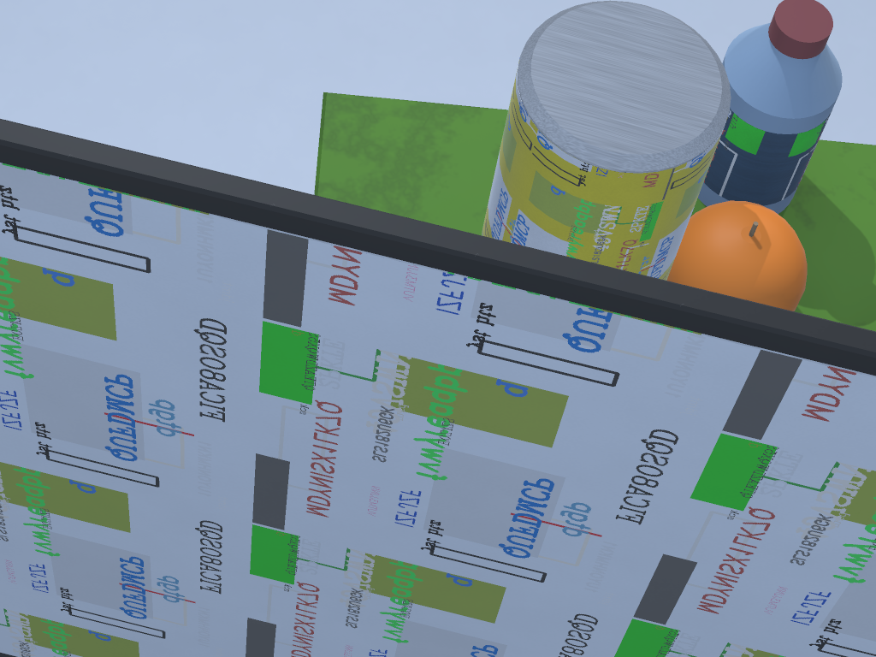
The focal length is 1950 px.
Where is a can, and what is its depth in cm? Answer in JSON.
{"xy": [608, 137], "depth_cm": 65.1}
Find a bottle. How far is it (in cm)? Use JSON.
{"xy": [774, 107], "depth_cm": 99.8}
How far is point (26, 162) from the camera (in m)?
0.51
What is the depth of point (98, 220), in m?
0.52
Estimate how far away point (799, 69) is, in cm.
99.0
